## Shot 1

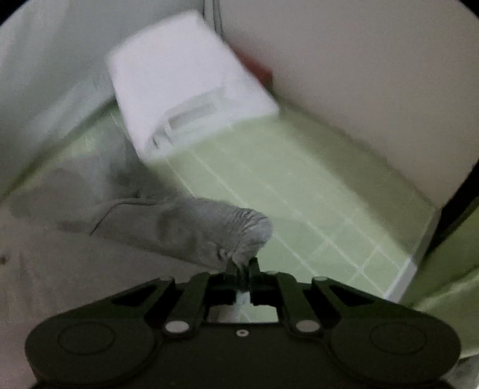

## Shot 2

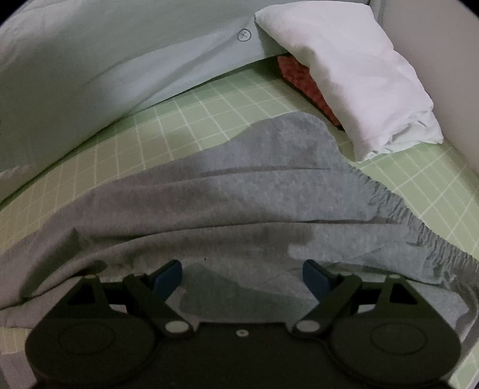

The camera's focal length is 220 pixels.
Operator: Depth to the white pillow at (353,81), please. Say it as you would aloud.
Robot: Nine inches.
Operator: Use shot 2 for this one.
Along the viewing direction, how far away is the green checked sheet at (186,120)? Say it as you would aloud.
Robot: Thirteen inches.
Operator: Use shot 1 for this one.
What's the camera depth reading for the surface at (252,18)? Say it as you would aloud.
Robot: Thirteen inches.
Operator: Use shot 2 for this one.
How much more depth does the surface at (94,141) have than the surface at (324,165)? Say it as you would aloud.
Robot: Three inches.
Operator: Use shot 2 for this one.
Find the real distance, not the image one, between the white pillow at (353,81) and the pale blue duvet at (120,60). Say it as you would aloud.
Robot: Thirteen inches.
